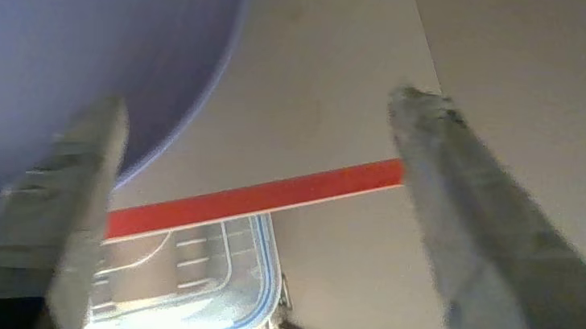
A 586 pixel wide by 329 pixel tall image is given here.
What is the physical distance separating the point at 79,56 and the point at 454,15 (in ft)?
0.44

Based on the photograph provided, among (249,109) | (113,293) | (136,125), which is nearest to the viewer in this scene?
(136,125)

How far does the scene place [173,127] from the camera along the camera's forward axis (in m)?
0.15

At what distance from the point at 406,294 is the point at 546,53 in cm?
14.2

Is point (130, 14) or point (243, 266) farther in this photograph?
point (243, 266)

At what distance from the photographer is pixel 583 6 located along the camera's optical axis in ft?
0.47

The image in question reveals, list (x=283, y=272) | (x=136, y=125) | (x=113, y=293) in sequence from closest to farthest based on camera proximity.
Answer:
(x=136, y=125)
(x=113, y=293)
(x=283, y=272)

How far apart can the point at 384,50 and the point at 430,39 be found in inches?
0.72

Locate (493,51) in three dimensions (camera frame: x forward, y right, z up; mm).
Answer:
(174, 64, 37)

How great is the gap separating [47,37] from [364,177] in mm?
128

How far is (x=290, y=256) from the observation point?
0.43 m

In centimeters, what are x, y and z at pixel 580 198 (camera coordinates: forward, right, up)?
(15.6, 7.9, -0.9)

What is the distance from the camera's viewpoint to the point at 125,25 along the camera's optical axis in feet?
0.59

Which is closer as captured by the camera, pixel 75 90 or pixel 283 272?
pixel 75 90

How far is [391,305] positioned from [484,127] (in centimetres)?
12.6

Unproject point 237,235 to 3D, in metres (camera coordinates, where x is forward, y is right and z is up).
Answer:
(0.379, -0.042, -0.051)

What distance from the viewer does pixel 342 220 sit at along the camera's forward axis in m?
0.31

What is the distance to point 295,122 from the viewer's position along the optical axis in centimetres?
19.9

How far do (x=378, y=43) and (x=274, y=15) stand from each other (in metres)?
0.04

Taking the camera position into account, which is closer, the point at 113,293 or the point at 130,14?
the point at 130,14

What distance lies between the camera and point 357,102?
8.14 inches

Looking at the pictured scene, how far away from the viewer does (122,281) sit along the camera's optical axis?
360mm

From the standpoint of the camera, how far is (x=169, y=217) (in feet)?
0.59
